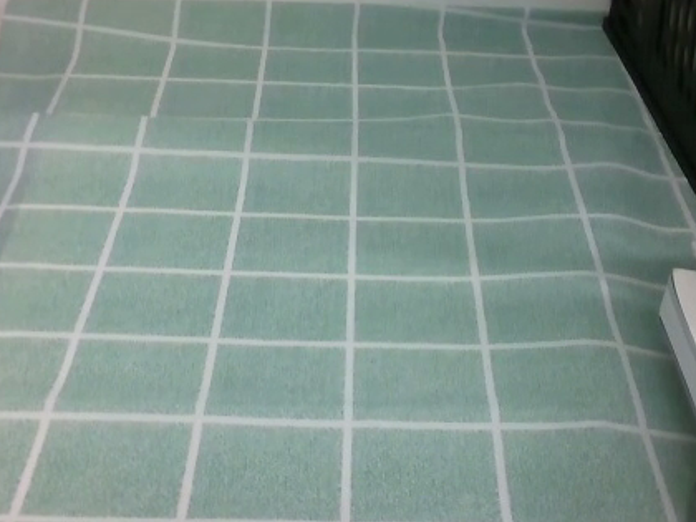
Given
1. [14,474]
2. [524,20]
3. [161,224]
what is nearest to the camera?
[14,474]

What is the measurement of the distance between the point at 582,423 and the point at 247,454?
0.359 feet

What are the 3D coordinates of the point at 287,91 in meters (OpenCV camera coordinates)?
(-0.030, -0.084, 0.506)

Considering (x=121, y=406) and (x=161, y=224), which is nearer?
(x=121, y=406)

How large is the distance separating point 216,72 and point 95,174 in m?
0.108

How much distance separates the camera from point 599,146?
1.533 feet

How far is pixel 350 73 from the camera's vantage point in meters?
0.523

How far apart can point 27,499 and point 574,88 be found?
1.106 ft

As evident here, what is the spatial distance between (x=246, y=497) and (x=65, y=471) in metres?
0.056

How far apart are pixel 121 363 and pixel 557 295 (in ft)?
0.530

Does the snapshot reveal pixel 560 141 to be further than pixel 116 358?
Yes

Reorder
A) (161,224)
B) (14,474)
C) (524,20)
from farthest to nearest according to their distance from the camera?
(524,20)
(161,224)
(14,474)

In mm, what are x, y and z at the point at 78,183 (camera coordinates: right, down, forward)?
(-114, -33, 434)

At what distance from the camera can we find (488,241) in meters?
0.407

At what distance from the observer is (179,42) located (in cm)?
54.5

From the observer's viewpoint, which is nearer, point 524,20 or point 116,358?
point 116,358

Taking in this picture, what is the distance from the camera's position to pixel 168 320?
36.7 centimetres

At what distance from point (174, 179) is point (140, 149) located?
29 millimetres

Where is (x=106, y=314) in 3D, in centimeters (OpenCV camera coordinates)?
(-8.7, 1.9, 36.8)

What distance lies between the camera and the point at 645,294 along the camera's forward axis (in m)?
0.380

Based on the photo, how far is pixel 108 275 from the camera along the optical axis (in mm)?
386

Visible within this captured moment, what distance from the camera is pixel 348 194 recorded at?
17.07 inches

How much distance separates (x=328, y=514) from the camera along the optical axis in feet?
0.978
